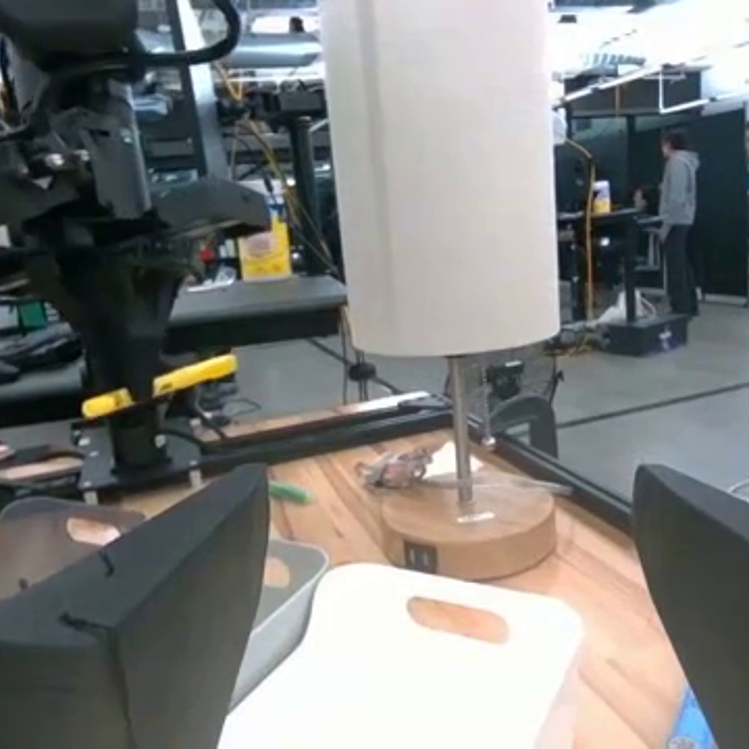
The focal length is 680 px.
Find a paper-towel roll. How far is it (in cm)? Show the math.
Location: (442, 127)
Endpoints: (337, 179), (553, 171)
Span in the image = sqrt((553 - 337)^2 + (179 - 171)^2) = 216 px
Physical span: about 13.8 cm
Distance from the camera = focal length * physical span / span in the image = 680 * 13.8 / 216 = 43.4 cm
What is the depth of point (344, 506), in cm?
64.4
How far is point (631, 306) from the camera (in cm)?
506.2
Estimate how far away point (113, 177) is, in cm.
33.8
